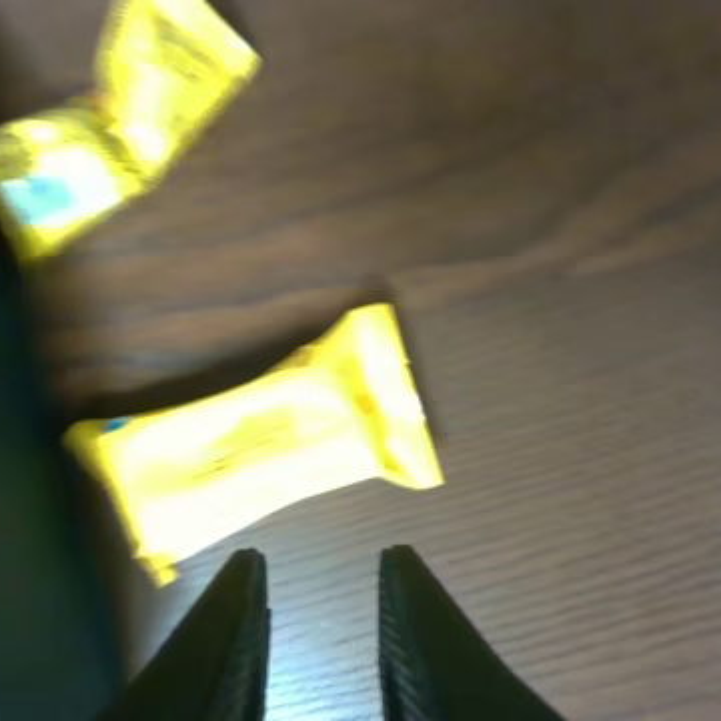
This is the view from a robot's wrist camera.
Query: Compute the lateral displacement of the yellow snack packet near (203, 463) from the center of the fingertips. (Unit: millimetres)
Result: It's 38 millimetres left.
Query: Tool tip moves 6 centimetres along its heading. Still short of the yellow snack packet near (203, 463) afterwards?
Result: yep
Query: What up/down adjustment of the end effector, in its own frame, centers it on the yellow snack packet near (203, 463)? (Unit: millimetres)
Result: Move the gripper 51 millimetres down.
